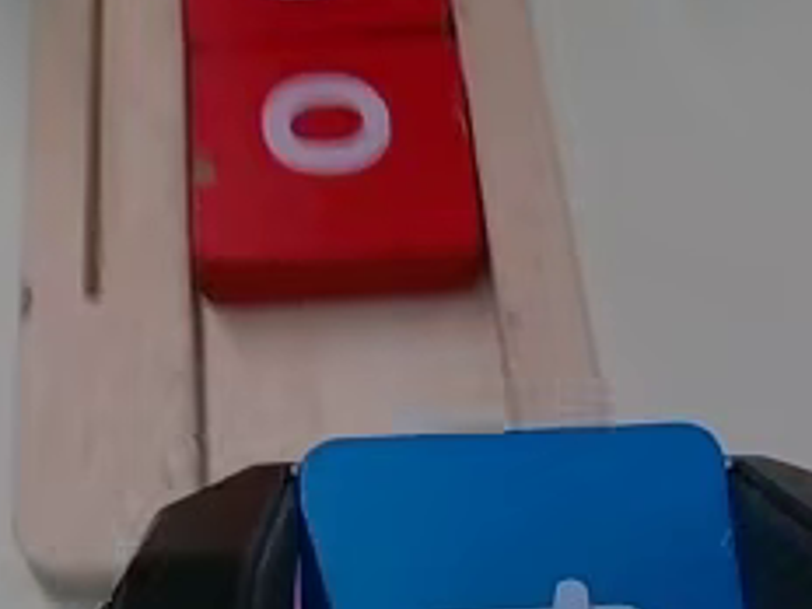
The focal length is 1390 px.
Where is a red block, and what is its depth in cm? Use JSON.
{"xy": [334, 176], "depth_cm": 14.9}
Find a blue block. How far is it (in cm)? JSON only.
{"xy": [519, 603], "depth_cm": 9.2}
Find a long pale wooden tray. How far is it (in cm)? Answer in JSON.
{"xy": [155, 393], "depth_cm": 15.1}
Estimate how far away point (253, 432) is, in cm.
14.4
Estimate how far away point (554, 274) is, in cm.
15.3
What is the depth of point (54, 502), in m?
0.14
